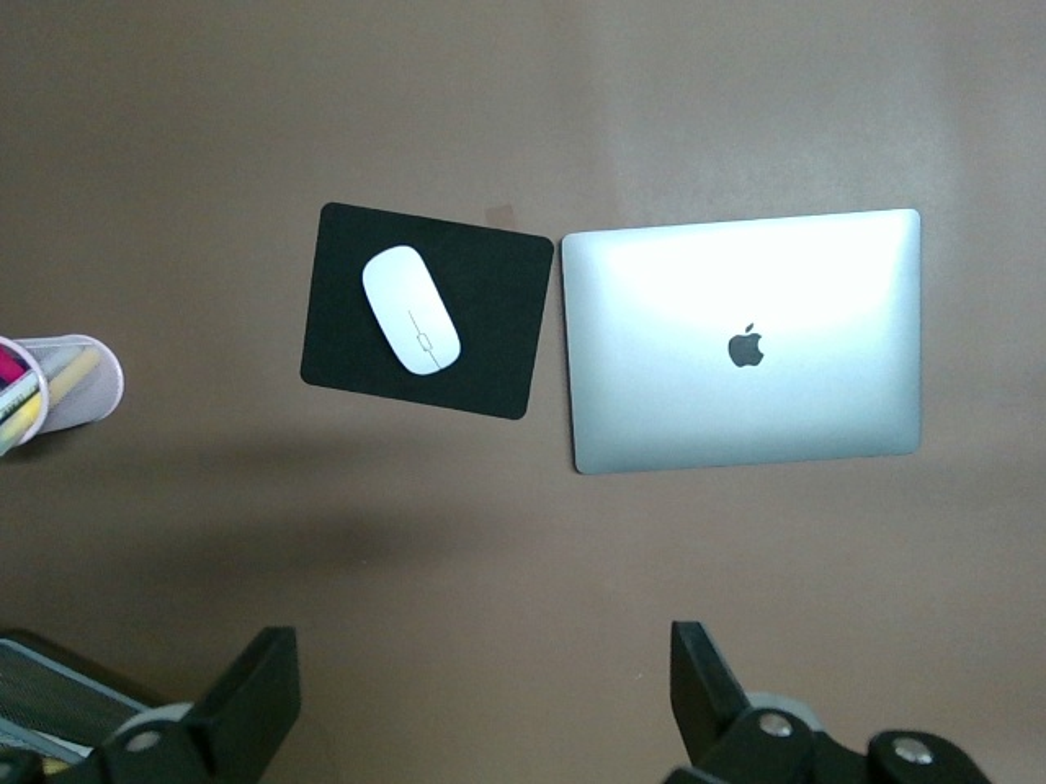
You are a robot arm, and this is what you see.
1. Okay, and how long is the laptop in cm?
30.4 cm
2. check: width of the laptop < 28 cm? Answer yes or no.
yes
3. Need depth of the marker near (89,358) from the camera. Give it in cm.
54.2 cm
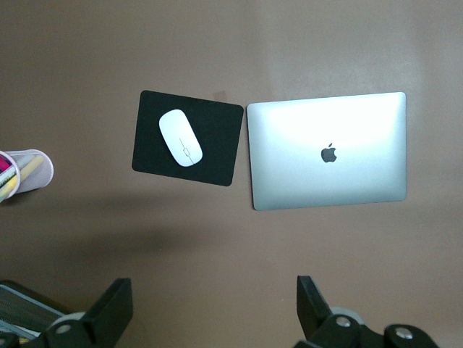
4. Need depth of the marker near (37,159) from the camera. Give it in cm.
54.1 cm
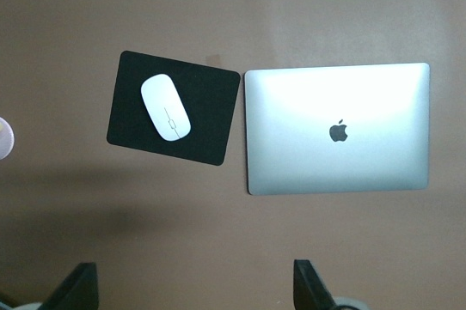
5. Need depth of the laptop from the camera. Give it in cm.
55.6 cm
